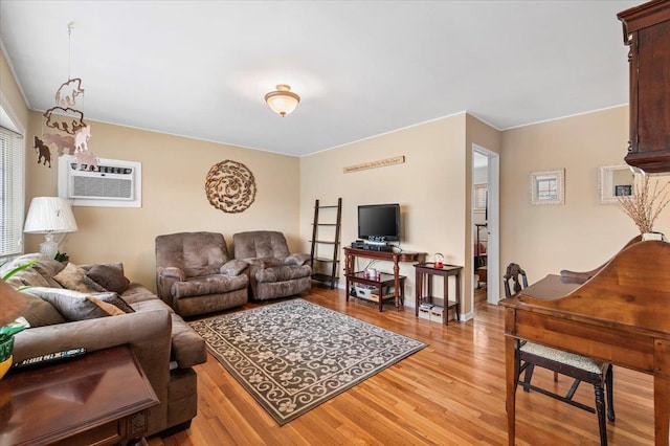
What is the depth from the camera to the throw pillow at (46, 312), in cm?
145.2
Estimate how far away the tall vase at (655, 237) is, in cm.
158.4
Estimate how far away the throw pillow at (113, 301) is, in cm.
177.7
